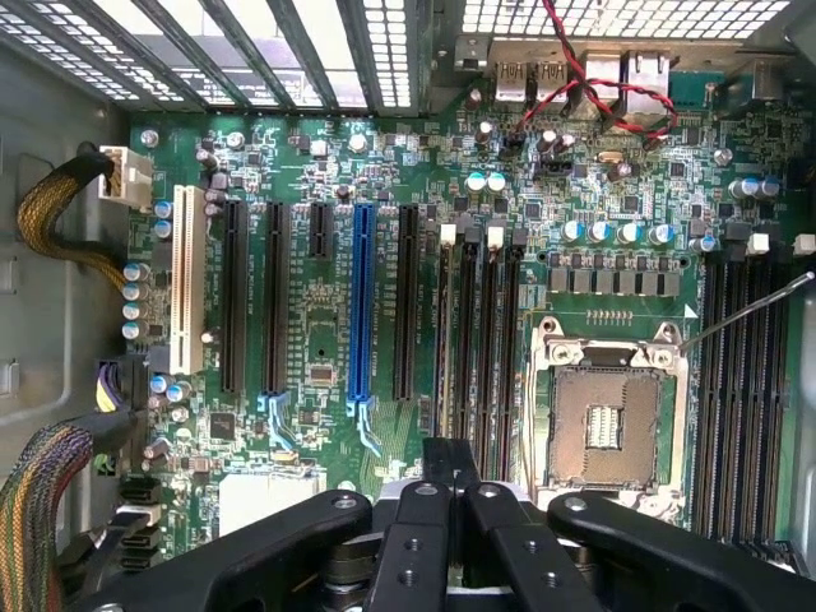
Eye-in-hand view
The estimated width of the empty socket is 1.9 in.
The empty socket appears at a camera distance of 9.4 in.
